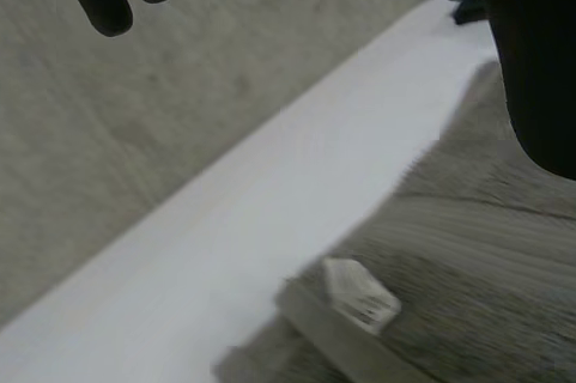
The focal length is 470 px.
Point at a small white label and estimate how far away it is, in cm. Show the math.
Location: (359, 297)
Opposite edges: (337, 310), (372, 275)
Size in pixels = √((372 − 337)² + (310 − 275)²) = 49 px
True size ≈ 2.7 cm
Distance = focal length × true size / size in pixels = 470 × 2.7 / 49 = 25.9 cm
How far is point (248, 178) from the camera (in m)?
0.548
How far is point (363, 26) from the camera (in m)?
0.868
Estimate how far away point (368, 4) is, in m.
0.877
